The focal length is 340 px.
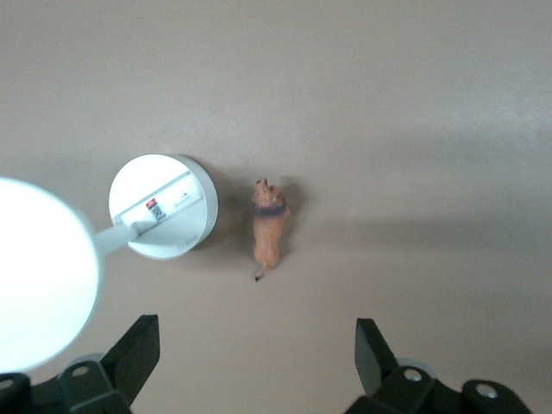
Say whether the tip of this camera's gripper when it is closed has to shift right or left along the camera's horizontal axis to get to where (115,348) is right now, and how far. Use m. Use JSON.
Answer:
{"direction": "left", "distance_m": 0.048}

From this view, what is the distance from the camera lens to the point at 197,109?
0.38 m

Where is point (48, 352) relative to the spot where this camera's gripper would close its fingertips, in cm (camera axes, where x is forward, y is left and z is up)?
(3.8, 13.0, -2.4)

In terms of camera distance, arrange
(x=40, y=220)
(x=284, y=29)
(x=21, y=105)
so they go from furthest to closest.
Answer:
(x=21, y=105) → (x=284, y=29) → (x=40, y=220)

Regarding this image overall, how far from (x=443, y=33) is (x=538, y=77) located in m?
0.10

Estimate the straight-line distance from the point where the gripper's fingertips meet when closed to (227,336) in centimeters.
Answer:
29.0

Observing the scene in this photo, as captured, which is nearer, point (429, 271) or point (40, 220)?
point (40, 220)

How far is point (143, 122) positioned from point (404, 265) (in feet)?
1.13

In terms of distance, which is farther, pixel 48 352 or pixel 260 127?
pixel 260 127

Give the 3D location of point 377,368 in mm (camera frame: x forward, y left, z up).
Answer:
(115, -34, -55)

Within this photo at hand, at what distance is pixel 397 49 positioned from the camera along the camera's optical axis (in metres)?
0.34

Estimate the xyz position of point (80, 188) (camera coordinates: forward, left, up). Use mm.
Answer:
(420, 251, 28)

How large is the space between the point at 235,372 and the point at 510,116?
437mm

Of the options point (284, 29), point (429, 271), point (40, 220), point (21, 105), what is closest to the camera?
point (40, 220)

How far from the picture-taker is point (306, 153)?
1.218ft

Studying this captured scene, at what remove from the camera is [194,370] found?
447 millimetres

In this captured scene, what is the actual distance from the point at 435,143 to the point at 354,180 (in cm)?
9.2

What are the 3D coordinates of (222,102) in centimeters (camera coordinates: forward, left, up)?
(37.4, 6.2, 12.2)

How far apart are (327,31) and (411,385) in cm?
34.3

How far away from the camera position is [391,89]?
0.35 metres

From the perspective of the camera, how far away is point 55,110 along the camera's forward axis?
40.5 cm

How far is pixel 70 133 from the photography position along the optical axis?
40.8 centimetres

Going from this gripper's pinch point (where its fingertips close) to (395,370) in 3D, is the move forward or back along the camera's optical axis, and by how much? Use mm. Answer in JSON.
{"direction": "back", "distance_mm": 55}

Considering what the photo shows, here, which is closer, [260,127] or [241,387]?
[260,127]

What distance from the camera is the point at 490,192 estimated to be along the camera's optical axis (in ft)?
1.15

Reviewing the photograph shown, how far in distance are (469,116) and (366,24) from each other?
0.463 ft

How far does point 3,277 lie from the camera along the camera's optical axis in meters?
0.19
